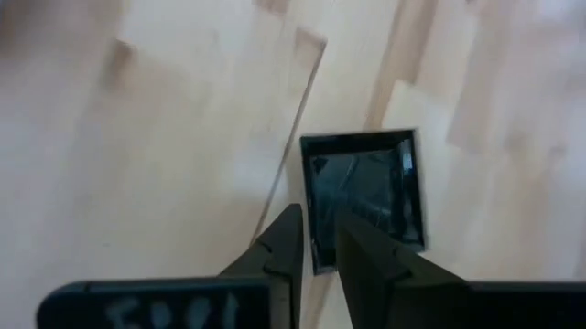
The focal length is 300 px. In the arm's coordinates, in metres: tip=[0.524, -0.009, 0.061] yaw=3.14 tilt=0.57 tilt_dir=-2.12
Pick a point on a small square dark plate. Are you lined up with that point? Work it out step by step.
Small square dark plate: pixel (366, 192)
Spot straight below the gripper: (292, 216)
Error right in the image ~ 0.039 m
Error up in the image ~ 0.011 m
Image right, in the arm's axes = (cos(yaw), sin(yaw)) = (cos(3.14), sin(3.14)) = (-1.000, 0.002)
Image up, in the arm's axes = (-sin(yaw), cos(yaw)) = (-0.002, -1.000)
Move = error right * image right + error up * image up = 0.039 * (-1.000, 0.002) + 0.011 * (-0.002, -1.000) = (-0.039, -0.011) m
Goal = tip + move = (0.524, -0.009) + (-0.039, -0.011) = (0.485, -0.020) m
Distance to move = sqrt((-0.039)**2 + (-0.011)**2) = 0.041 m
Lined up (within 0.02 m)? 0.041 >= 0.02, so no
